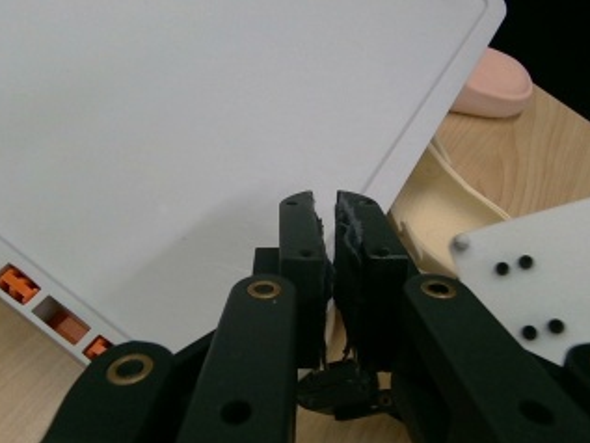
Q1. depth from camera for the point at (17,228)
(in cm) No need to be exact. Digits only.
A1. 10

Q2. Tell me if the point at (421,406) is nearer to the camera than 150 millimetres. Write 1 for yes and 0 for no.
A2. 1

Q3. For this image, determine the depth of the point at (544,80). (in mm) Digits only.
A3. 626

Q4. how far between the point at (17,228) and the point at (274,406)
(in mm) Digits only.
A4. 84

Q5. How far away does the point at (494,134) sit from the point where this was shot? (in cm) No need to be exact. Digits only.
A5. 43

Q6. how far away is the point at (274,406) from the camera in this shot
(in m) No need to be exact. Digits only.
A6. 0.05

